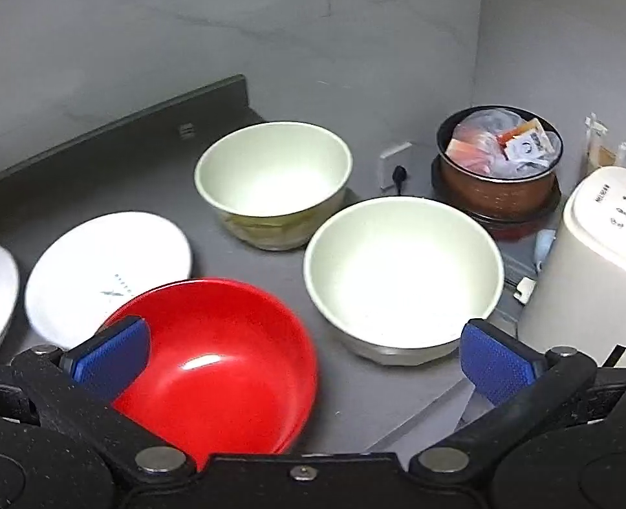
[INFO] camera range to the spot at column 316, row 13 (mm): 658
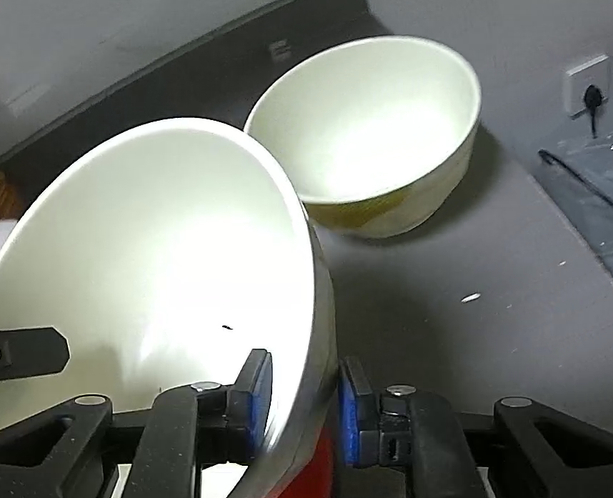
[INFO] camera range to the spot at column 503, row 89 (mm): 657
